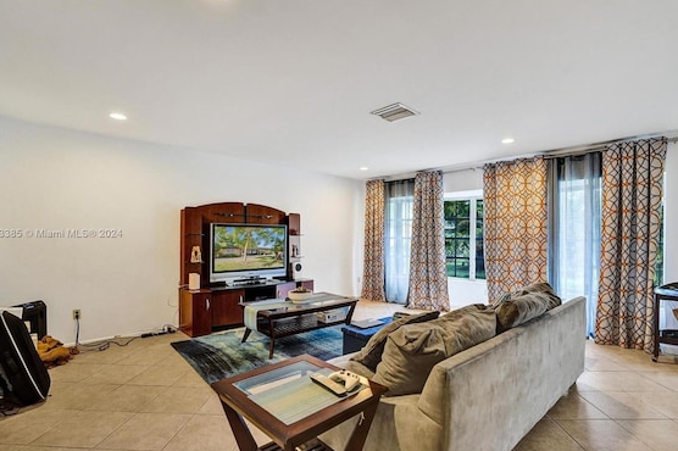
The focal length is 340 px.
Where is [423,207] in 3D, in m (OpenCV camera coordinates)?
(1.42, -0.29, 5.51)

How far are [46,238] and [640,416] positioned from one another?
547 centimetres

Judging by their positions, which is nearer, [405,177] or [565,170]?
[565,170]

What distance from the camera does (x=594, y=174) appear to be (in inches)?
152

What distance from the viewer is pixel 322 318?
3666 mm

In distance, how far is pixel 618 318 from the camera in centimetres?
359

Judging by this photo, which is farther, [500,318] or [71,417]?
[71,417]

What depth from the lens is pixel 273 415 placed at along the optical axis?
127cm

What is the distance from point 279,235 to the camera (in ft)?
17.4

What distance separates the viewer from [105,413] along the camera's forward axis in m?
2.37

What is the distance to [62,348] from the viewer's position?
333cm

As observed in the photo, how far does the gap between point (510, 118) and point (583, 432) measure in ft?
8.35

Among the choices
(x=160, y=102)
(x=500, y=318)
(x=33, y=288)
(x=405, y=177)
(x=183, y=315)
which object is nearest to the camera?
(x=500, y=318)

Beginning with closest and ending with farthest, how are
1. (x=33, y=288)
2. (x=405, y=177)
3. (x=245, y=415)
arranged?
(x=245, y=415), (x=33, y=288), (x=405, y=177)

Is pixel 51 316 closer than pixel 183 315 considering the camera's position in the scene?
Yes

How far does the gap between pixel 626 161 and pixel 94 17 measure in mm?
4758

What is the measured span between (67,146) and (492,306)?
175 inches

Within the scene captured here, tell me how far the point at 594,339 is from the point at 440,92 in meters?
3.42

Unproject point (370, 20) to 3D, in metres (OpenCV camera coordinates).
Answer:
(0.17, -1.07, 1.77)

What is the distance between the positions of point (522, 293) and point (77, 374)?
3.76 metres

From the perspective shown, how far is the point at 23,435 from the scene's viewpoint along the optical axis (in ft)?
6.99

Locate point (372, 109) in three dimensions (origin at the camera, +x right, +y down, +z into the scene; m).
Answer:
(0.30, -1.01, 2.95)

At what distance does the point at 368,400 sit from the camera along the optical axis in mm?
1360
